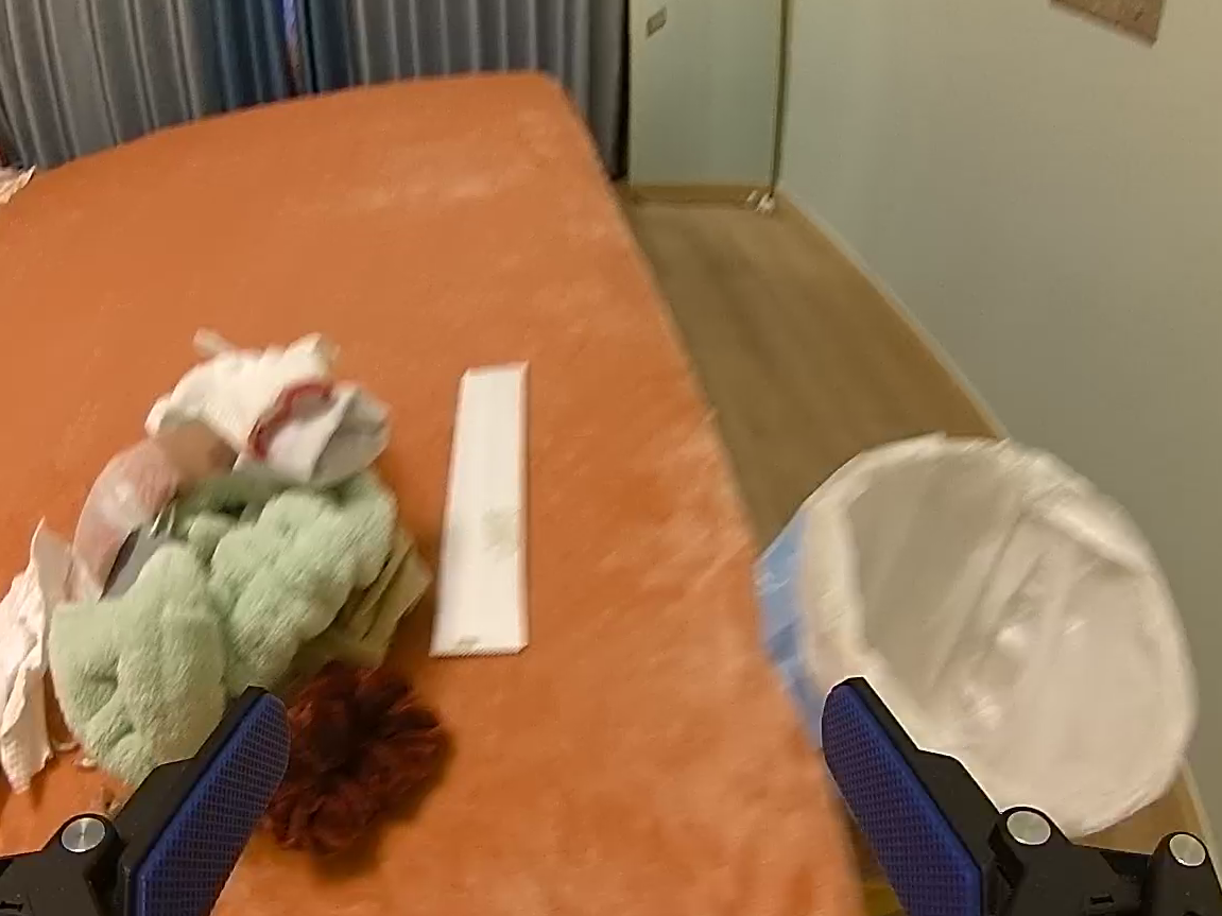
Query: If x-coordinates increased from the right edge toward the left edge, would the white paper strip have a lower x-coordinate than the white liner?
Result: no
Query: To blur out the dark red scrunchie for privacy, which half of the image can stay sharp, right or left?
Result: right
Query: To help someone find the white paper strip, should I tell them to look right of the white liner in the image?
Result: no
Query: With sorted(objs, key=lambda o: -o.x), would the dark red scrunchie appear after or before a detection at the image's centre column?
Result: after
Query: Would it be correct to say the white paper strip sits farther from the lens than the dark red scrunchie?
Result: yes
